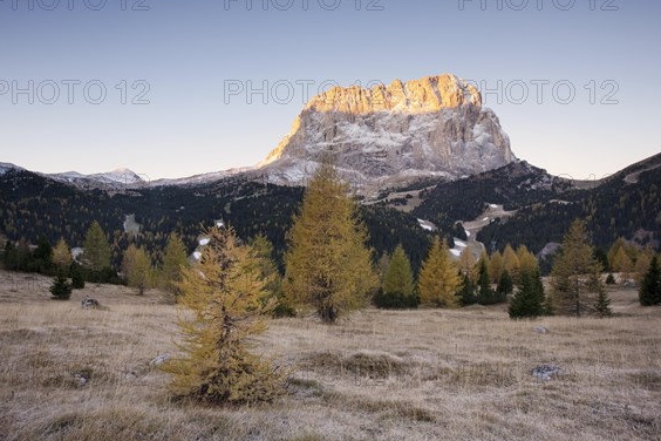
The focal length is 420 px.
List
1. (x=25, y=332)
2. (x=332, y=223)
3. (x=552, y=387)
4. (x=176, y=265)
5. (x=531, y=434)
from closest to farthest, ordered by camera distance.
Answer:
(x=531, y=434) → (x=552, y=387) → (x=25, y=332) → (x=332, y=223) → (x=176, y=265)

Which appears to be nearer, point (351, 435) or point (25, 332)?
point (351, 435)

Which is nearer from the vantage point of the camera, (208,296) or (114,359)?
(208,296)

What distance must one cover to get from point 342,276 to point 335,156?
24.1 ft

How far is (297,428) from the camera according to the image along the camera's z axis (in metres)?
6.87

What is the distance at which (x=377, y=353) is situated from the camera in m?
14.3

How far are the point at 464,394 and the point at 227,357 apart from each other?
618cm

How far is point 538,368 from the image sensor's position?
1341cm

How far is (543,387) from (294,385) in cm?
681

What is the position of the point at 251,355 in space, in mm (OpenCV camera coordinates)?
(-1651, 2836, 8729)

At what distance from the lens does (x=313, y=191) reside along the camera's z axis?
80.9 ft

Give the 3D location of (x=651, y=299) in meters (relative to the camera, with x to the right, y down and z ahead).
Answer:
(33.00, 8.17, 42.10)

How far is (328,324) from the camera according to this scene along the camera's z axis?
2499 cm

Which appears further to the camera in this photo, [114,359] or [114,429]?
[114,359]

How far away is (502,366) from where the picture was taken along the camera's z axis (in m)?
14.0

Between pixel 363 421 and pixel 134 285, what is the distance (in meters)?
58.9

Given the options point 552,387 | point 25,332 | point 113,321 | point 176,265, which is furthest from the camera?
point 176,265

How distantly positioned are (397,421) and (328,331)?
14059mm

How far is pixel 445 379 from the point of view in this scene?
12.3 meters

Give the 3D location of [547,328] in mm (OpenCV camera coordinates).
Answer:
(12888, 6441, 24372)

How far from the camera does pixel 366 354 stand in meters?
14.0

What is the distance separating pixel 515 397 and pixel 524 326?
17564 mm

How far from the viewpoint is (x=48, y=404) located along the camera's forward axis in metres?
7.70
